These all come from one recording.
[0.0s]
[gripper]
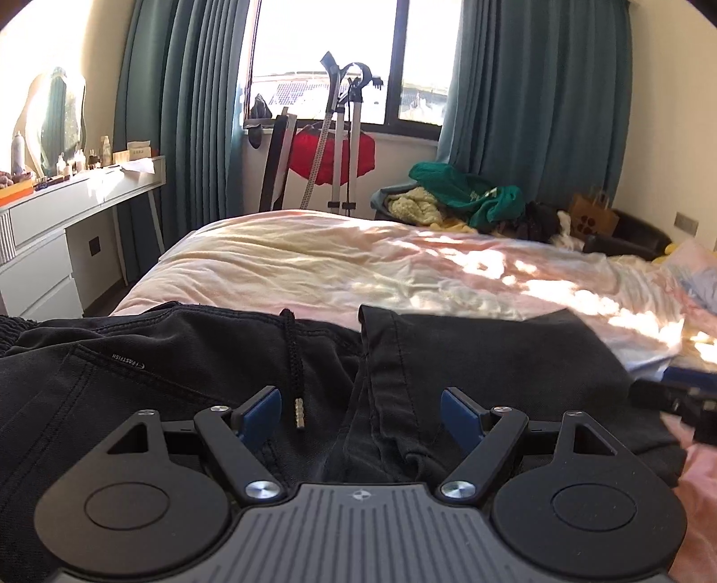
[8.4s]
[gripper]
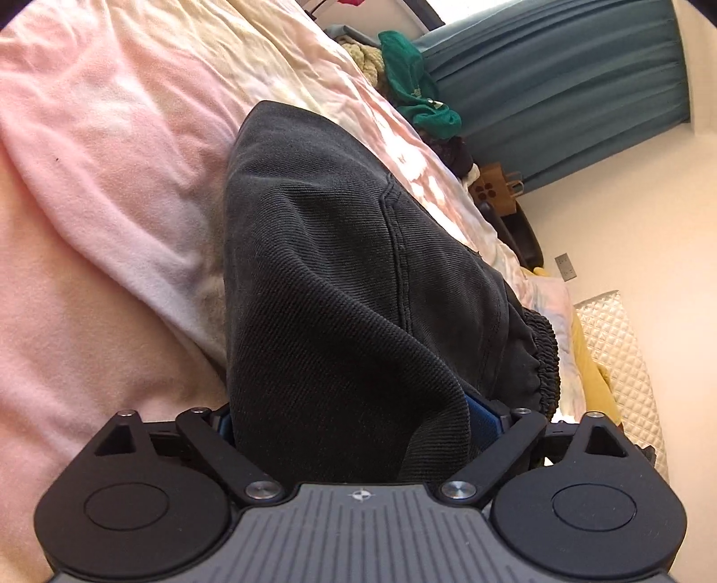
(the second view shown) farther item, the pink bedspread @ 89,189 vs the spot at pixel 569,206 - The spot at pixel 569,206.
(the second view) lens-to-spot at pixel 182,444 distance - 0.08 metres.
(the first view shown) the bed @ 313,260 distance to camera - 0.52 metres.
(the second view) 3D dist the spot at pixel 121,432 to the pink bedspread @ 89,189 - 0.10 metres.
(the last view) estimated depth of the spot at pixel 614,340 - 1.31 metres.
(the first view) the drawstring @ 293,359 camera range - 0.25 metres.
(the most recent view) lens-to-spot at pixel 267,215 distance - 0.11 metres.
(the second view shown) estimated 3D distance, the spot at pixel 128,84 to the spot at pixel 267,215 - 0.15 metres.
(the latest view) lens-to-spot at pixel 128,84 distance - 0.13 metres.
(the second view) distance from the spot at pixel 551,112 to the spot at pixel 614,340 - 1.36 metres.
